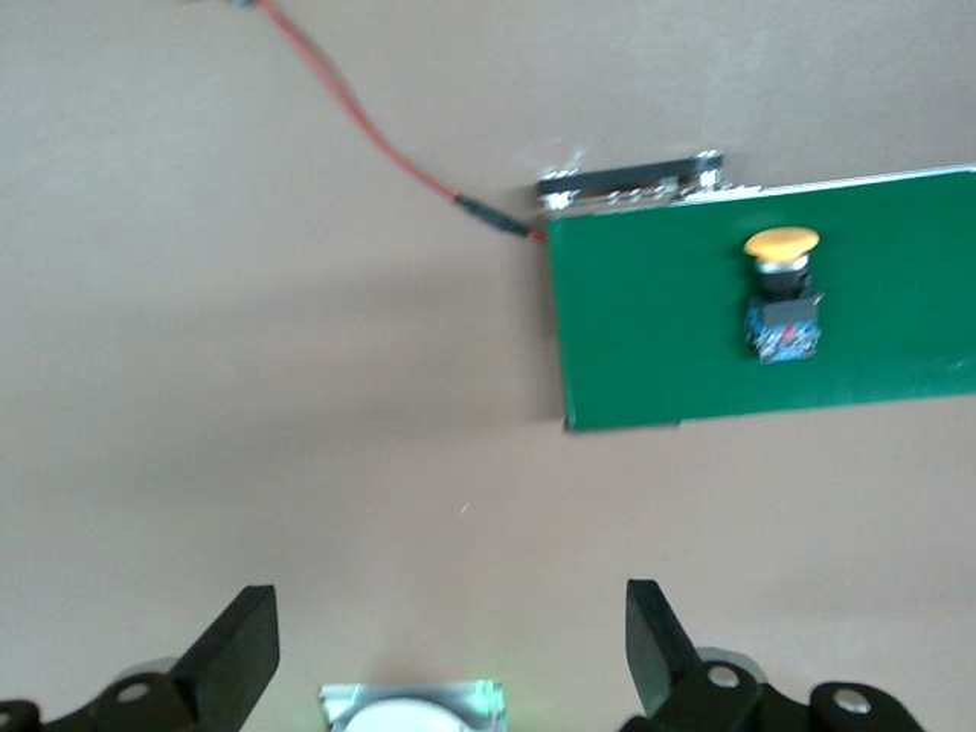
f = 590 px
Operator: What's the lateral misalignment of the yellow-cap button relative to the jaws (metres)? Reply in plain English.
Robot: Around 0.183 m right.
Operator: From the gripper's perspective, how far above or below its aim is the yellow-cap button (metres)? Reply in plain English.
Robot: 0.123 m up in the wrist view.
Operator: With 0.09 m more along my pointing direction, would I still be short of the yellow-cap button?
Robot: Yep
